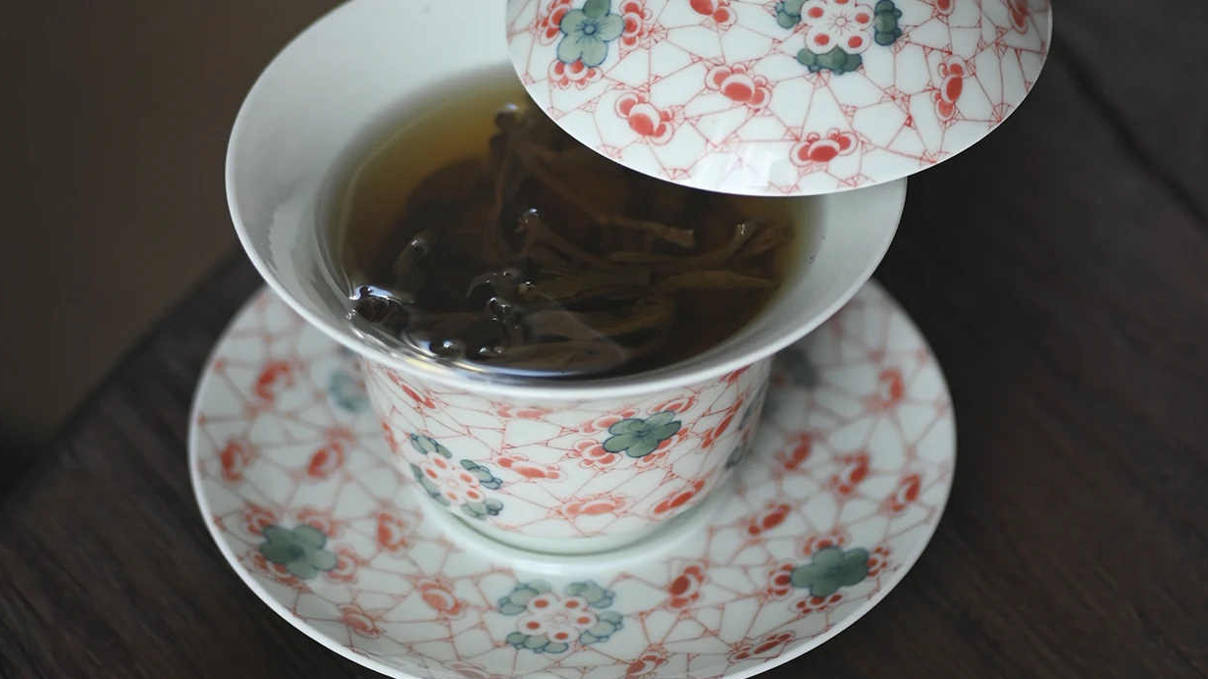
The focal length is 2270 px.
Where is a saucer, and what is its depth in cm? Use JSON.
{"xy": [597, 606], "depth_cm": 34.6}
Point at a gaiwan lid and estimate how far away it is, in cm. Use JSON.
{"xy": [776, 29], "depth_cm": 30.6}
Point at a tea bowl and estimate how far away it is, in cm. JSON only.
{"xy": [497, 417], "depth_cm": 32.4}
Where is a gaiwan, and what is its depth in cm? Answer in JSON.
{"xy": [598, 261], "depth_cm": 34.0}
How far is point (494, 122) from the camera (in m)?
0.37
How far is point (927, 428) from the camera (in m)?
0.36
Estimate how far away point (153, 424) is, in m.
0.37
